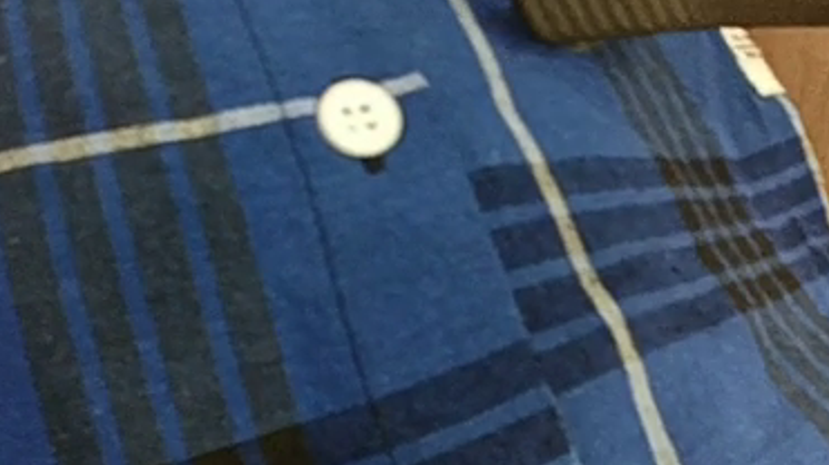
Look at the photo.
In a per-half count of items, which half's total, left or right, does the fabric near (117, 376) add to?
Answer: left
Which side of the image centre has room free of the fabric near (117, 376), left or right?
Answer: right
